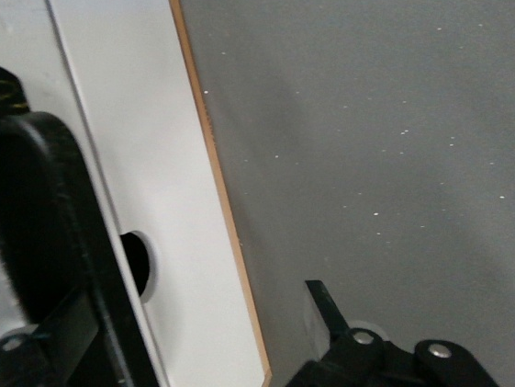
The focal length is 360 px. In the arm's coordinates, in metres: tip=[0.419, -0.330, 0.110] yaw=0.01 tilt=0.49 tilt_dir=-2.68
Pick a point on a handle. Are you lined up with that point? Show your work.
Handle: pixel (16, 195)
Spot straight below the gripper: (278, 210)
Error right in the image ~ -0.049 m
Error up in the image ~ 0.062 m
Image right, in the arm's axes = (cos(yaw), sin(yaw)) = (cos(0.01), sin(0.01)) = (1.000, 0.010)
Image up, in the arm's axes = (-sin(yaw), cos(yaw)) = (-0.010, 1.000)
Move = error right * image right + error up * image up = -0.049 * (1.000, 0.010) + 0.062 * (-0.010, 1.000) = (-0.050, 0.062) m
Goal = tip + move = (0.419, -0.330) + (-0.050, 0.062) = (0.369, -0.268) m
Distance to move = sqrt((-0.050)**2 + 0.062**2) = 0.080 m
Lined up (within 0.02 m)? 0.080 >= 0.02, so no
